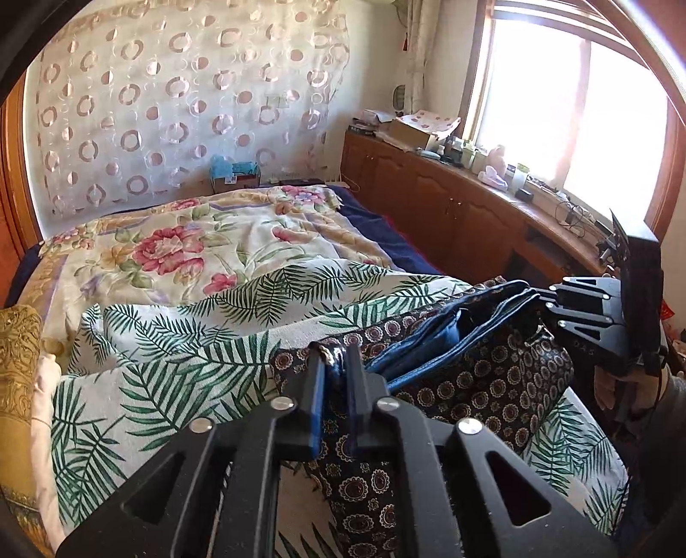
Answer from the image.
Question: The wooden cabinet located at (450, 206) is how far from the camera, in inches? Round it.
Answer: Roughly 48 inches.

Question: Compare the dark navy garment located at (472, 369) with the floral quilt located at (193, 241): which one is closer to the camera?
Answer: It's the dark navy garment.

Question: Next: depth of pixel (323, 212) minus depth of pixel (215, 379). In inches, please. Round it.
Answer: About 32 inches further away.

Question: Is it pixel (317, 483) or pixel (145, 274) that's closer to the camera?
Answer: Pixel (317, 483) is nearer.

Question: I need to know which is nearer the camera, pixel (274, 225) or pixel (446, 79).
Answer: Looks like pixel (274, 225).

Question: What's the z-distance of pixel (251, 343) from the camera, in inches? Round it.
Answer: It's roughly 9 inches from the lens.

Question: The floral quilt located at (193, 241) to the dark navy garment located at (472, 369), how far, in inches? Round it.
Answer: It's about 32 inches.

